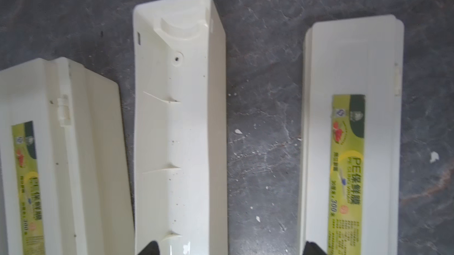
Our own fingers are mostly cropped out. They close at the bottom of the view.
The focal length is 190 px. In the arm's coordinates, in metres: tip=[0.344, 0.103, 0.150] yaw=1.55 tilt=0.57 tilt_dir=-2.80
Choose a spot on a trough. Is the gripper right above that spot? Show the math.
Trough: pixel (181, 122)
Going straight down, the gripper lands at: (264, 195)
Gap right in the picture ~ -0.114 m
Gap up in the picture ~ 0.090 m
Picture right, in the arm's axes = (cos(yaw), sin(yaw)) = (cos(1.55), sin(1.55)) = (0.021, 1.000)
Picture up, in the arm's axes = (-sin(yaw), cos(yaw)) = (-1.000, 0.021)
Move = gap right * picture right + gap up * picture up = -0.114 * (0.021, 1.000) + 0.090 * (-1.000, 0.021) = (-0.092, -0.112) m
New position = tip + move = (0.344, 0.103) + (-0.092, -0.112) = (0.252, -0.009) m
Length of the move = sqrt((-0.092)**2 + (-0.112)**2) = 0.145 m
Lined up (within 0.02 m)? 0.145 >= 0.02, so no
